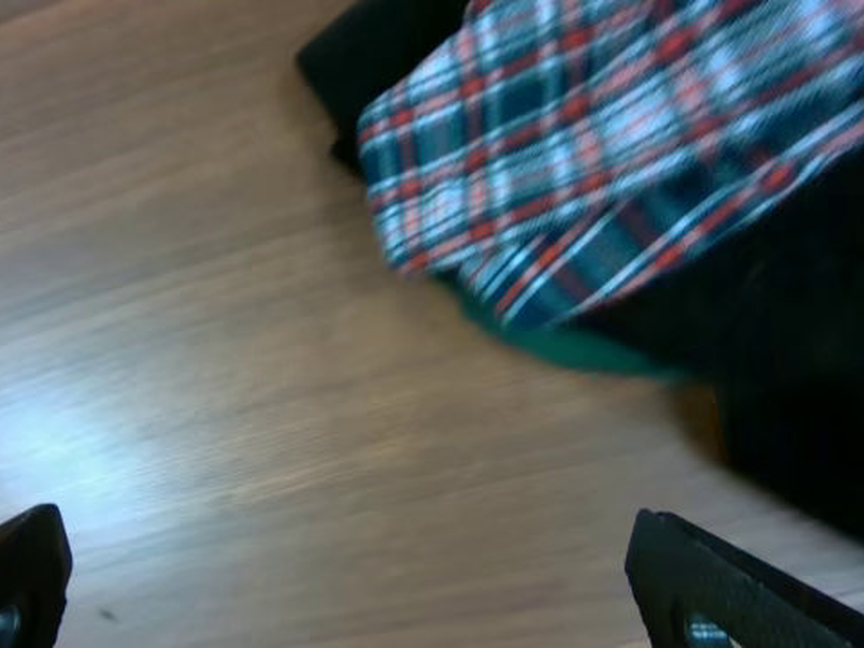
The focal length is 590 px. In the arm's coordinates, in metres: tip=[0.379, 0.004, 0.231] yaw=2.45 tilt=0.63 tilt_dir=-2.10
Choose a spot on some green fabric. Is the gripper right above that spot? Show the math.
Green fabric: at (576, 350)
Where the gripper would land: (415, 466)
Gap right in the picture: about 0.087 m
Gap up in the picture: about 0.061 m
Picture right, in the arm's axes = (cos(yaw), sin(yaw)) = (cos(2.45), sin(2.45)) = (-0.770, 0.638)
Picture up, in the arm's axes = (-sin(yaw), cos(yaw)) = (-0.638, -0.770)
Move = gap right * picture right + gap up * picture up = 0.087 * (-0.770, 0.638) + 0.061 * (-0.638, -0.770) = (-0.106, 0.009) m
New position = tip + move = (0.379, 0.004) + (-0.106, 0.009) = (0.273, 0.013) m
Distance to move = sqrt((-0.106)^2 + 0.009^2) = 0.106 m
Lined up (within 0.02 m)? 0.106 >= 0.02, so no
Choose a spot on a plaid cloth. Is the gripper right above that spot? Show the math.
Plaid cloth: at (596, 134)
Where the gripper would land: (415, 466)
Gap right in the picture: about 0.080 m
Gap up in the picture: about 0.139 m
Picture right, in the arm's axes = (cos(yaw), sin(yaw)) = (cos(2.45), sin(2.45)) = (-0.770, 0.638)
Picture up, in the arm's axes = (-sin(yaw), cos(yaw)) = (-0.638, -0.770)
Move = gap right * picture right + gap up * picture up = 0.080 * (-0.770, 0.638) + 0.139 * (-0.638, -0.770) = (-0.150, -0.056) m
New position = tip + move = (0.379, 0.004) + (-0.150, -0.056) = (0.229, -0.052) m
Distance to move = sqrt((-0.150)^2 + (-0.056)^2) = 0.160 m
Lined up (within 0.02 m)? 0.160 >= 0.02, so no
